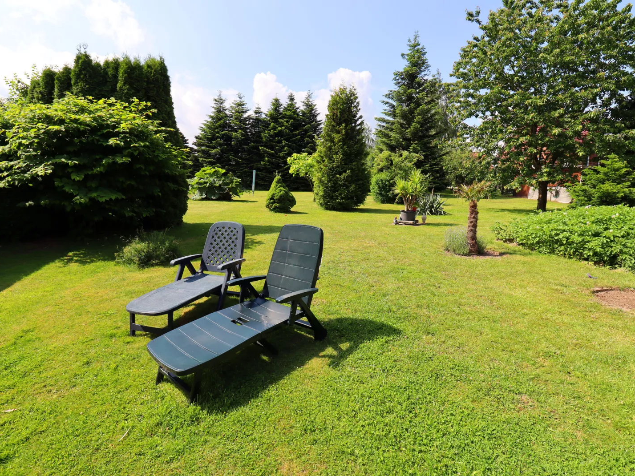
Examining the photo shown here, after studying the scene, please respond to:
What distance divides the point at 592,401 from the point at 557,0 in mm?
20891

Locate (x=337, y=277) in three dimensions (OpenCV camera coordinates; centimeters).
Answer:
(36, 71, 555)

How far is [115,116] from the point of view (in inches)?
271

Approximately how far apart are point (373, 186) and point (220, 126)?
21.4m

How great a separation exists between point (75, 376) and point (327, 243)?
608 centimetres

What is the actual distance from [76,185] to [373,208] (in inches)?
548

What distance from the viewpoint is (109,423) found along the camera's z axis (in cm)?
230

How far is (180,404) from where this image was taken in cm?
251

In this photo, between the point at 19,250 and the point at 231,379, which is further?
the point at 19,250

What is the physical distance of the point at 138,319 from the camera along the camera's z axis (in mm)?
3954

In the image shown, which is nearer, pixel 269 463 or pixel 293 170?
pixel 269 463

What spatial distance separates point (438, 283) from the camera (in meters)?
5.39

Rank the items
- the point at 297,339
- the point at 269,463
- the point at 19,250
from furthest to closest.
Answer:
the point at 19,250
the point at 297,339
the point at 269,463

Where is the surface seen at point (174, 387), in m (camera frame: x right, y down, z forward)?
(-1.28, 1.33, 2.73)

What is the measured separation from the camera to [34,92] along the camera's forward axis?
9.30 metres

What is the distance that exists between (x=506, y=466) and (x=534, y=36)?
20.5 meters

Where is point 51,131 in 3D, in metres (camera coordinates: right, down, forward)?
(-5.47, -2.20, 6.20)

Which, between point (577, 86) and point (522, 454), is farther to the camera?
point (577, 86)

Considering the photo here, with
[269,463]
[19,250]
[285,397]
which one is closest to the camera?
[269,463]

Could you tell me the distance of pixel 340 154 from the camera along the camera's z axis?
15.7 metres

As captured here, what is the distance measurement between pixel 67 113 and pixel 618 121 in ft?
73.3

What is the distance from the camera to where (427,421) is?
2383mm

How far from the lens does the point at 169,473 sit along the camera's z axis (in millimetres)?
1942
